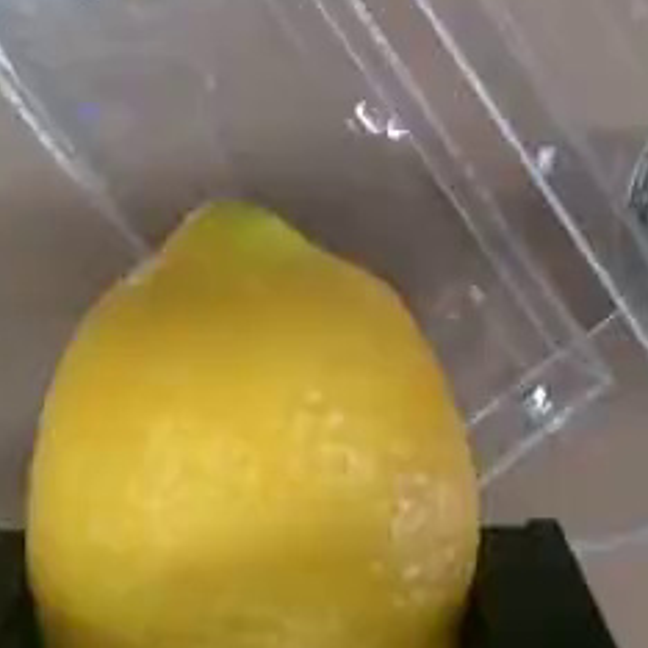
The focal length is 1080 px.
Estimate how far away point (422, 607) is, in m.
0.118
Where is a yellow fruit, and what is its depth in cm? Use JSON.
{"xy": [250, 499], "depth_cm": 11.0}
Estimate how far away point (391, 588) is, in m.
0.115
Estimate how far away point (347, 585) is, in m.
0.112
